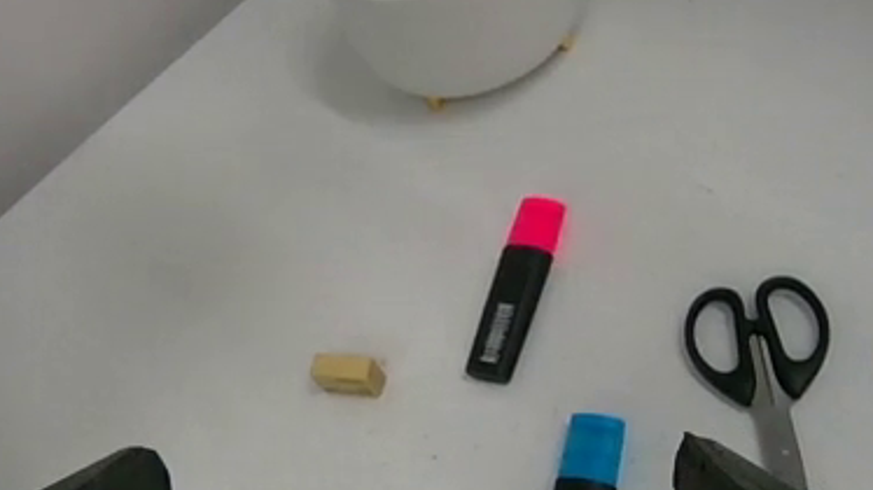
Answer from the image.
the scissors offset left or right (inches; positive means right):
5.8
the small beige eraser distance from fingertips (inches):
12.4
